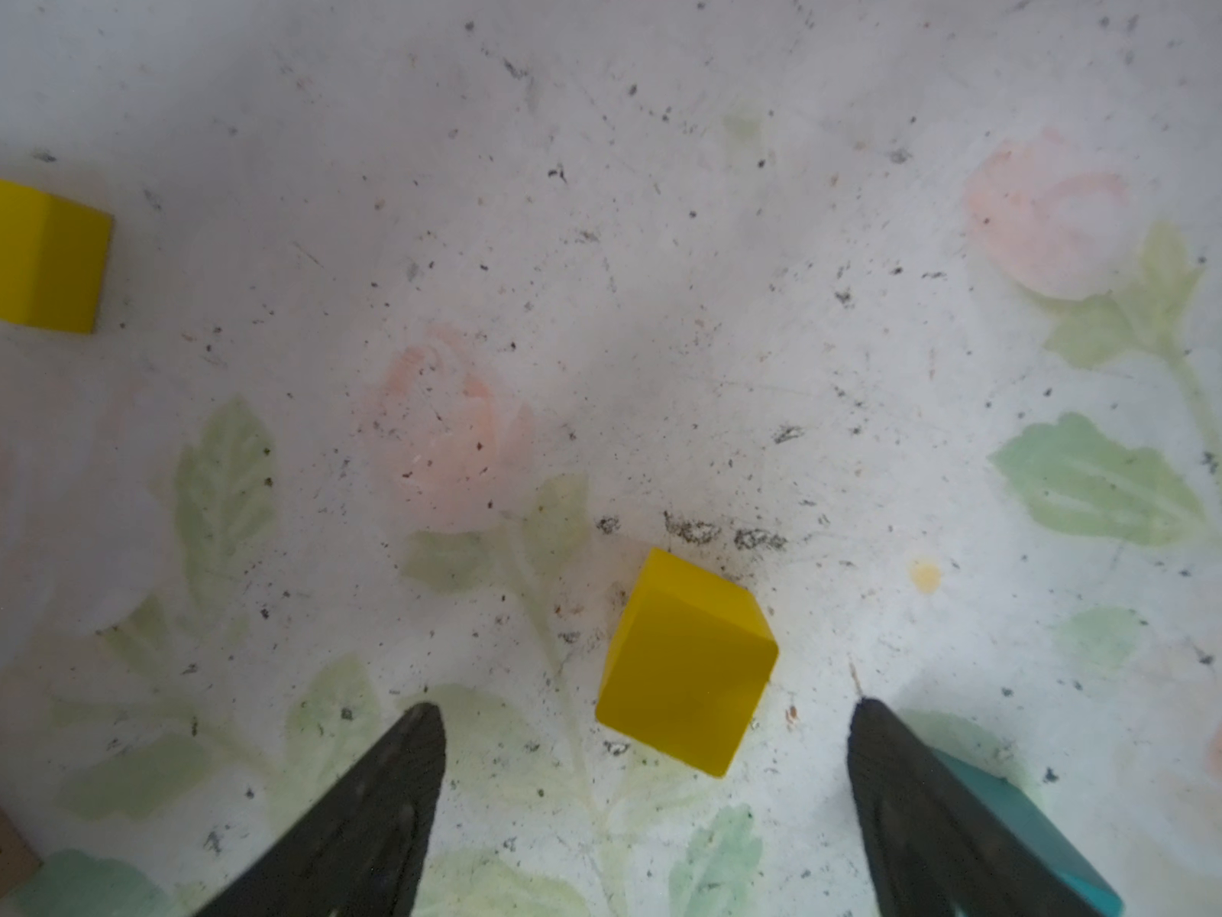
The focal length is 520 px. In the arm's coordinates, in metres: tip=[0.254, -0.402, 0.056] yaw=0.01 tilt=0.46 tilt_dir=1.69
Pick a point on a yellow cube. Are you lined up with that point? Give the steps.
Yellow cube: pixel (683, 667)
Going straight down, the gripper lands at: (646, 707)
Error right in the image ≈ 0.007 m
Error up in the image ≈ 0.008 m
Image right, in the arm's axes = (cos(yaw), sin(yaw)) = (cos(0.01), sin(0.01)) = (1.000, 0.010)
Image up, in the arm's axes = (-sin(yaw), cos(yaw)) = (-0.010, 1.000)
Move = error right × image right + error up × image up = 0.007 × (1.000, 0.010) + 0.008 × (-0.010, 1.000) = (0.007, 0.008) m
New position = tip + move = (0.254, -0.402) + (0.007, 0.008) = (0.261, -0.394) m
Length of the move = √(0.007² + 0.008²) = 0.011 m
Lined up (within 0.02 m)? 0.011 < 0.02, so yes
